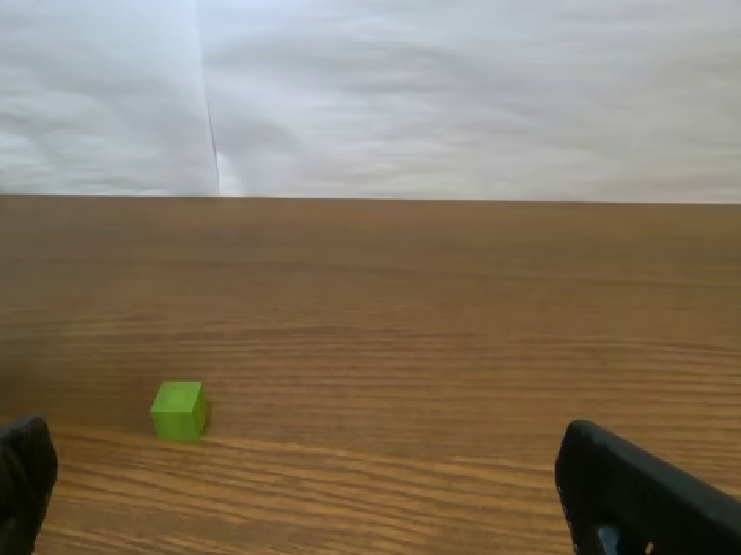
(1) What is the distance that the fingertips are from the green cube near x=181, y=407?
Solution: 9.4 in
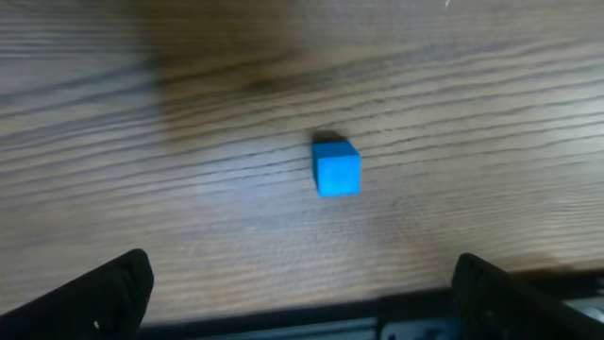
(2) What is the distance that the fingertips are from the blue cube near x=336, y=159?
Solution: 3.8 in
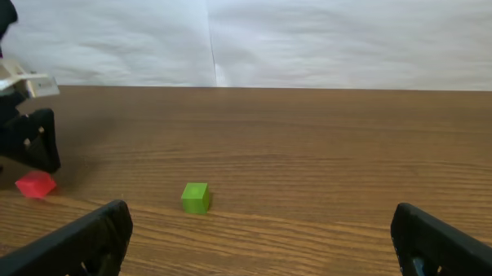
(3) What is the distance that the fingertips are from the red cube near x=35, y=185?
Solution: 15.8 in
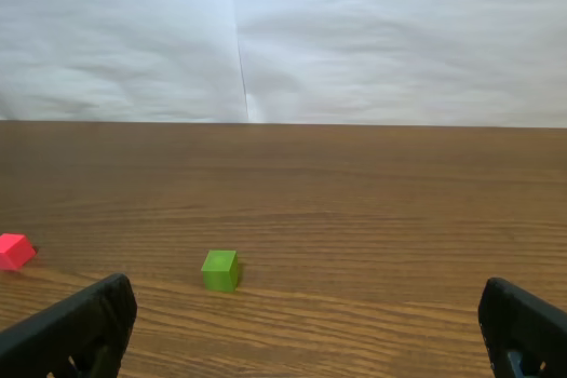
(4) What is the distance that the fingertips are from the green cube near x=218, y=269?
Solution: 9.4 in
